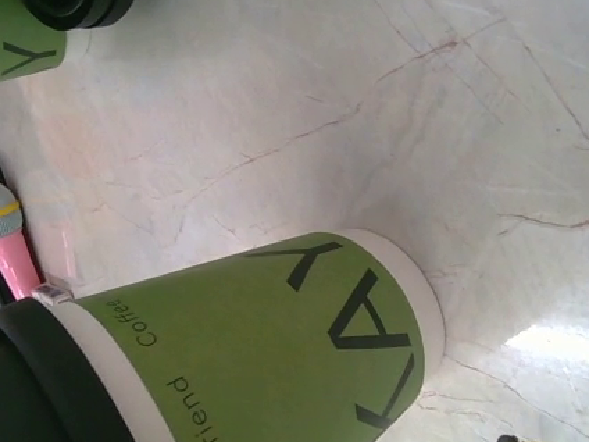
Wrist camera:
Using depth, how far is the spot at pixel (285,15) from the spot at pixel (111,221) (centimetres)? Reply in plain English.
As the crow flies, the spot at pixel (285,15) to the spot at pixel (111,221) is 21.2cm.
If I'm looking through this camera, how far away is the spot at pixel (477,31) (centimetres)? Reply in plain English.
From the lens, the spot at pixel (477,31) is about 13.4cm away.
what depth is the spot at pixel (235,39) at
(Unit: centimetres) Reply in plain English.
Relative to the camera, the spot at pixel (235,39) sits at a depth of 20.2cm.
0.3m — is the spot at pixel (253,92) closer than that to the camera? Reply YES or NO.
YES
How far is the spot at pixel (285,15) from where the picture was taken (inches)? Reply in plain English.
The spot at pixel (285,15) appears at a camera distance of 7.1in.
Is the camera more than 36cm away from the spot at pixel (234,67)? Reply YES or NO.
NO
